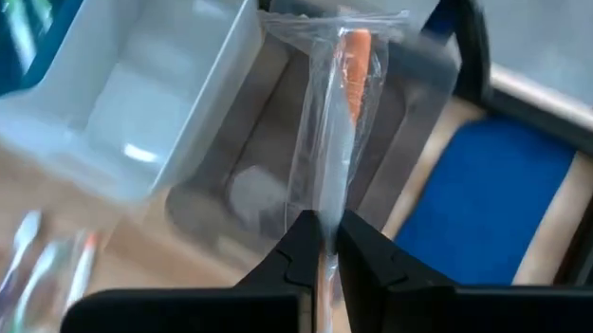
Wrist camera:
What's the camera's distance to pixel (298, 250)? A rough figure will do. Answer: Depth: 7 cm.
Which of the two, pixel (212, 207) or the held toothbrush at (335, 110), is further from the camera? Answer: I'd go with pixel (212, 207).
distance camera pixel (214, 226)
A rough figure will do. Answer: Close to 29 cm.
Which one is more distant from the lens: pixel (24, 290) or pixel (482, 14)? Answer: Pixel (24, 290), I'd say.
